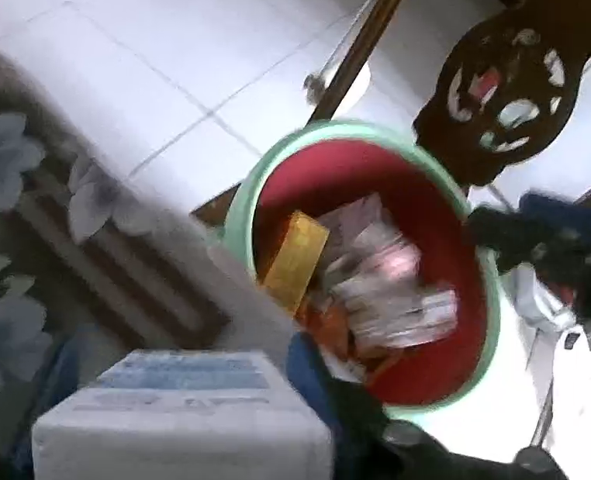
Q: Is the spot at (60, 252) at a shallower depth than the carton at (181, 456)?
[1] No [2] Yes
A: 1
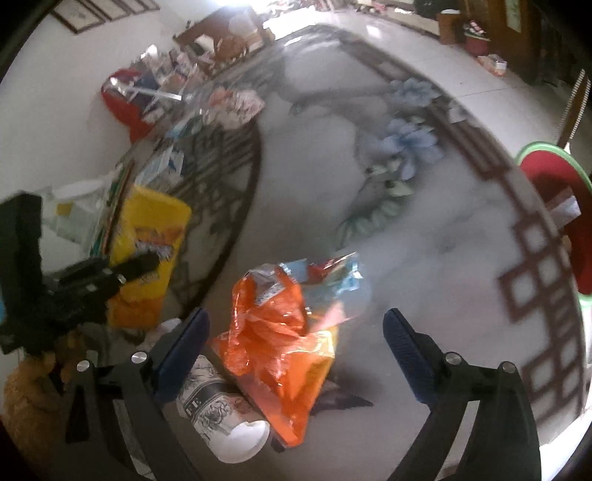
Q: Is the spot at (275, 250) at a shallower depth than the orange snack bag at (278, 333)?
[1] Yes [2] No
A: 2
